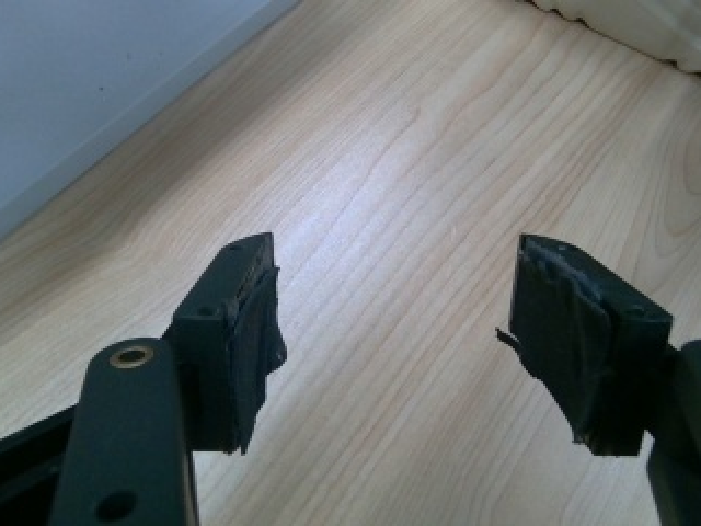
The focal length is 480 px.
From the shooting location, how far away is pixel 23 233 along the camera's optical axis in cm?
17.8

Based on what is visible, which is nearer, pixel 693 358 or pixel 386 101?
pixel 693 358

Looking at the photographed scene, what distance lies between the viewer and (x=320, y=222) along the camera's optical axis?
19.8cm

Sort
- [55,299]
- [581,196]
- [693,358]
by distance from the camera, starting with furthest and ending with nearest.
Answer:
[581,196]
[55,299]
[693,358]

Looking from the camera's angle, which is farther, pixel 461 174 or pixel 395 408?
pixel 461 174

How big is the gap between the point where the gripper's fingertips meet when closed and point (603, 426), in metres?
0.05

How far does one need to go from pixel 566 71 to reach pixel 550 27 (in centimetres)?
3.3

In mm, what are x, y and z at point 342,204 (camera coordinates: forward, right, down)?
(202, -3, -25)

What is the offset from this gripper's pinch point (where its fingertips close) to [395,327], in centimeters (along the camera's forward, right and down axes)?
(7.2, 0.8, 1.9)

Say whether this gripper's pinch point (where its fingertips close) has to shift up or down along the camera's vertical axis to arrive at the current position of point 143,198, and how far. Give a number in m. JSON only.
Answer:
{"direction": "up", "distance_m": 0.033}

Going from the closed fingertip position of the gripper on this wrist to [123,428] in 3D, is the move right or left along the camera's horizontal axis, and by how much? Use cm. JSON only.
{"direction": "left", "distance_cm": 3.7}

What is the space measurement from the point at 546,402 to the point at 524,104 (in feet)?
0.48

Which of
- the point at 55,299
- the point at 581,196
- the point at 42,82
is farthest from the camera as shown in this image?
the point at 581,196

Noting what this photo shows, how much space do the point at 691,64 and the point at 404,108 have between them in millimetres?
172

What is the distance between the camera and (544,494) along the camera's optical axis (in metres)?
0.17

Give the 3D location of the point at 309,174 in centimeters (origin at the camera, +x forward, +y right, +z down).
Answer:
(20.6, -1.8, -3.9)

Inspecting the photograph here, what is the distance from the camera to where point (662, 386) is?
7.2 cm

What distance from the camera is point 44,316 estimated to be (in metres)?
0.17

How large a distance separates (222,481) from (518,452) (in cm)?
10.4

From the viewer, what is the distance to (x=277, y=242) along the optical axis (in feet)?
0.63

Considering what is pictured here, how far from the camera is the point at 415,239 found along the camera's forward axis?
7.91 inches

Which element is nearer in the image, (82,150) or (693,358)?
(693,358)

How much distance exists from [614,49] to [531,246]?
0.24 metres

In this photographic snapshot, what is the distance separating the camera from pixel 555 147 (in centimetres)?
23.3

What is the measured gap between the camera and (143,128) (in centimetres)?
20.4

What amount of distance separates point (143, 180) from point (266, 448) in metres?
0.12

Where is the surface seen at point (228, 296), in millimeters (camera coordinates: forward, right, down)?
(77, -20, 6)
